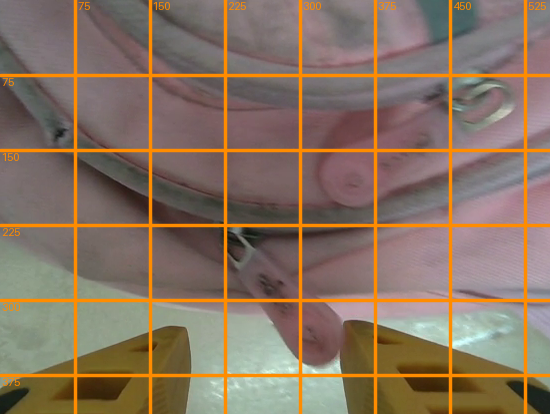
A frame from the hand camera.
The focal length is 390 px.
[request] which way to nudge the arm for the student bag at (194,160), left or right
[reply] left
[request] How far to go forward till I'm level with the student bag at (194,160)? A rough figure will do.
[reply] 12 millimetres
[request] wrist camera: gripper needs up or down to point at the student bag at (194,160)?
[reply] up
